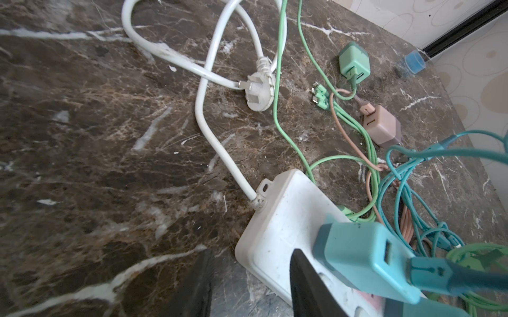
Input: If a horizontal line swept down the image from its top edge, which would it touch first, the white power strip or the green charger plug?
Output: the green charger plug
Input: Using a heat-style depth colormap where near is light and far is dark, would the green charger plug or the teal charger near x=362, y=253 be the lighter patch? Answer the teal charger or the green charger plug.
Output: the teal charger
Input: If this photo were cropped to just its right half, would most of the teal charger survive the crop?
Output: yes
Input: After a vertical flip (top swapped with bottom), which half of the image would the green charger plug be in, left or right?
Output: right
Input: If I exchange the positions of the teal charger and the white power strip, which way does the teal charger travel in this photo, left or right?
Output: left
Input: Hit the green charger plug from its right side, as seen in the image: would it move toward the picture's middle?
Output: yes
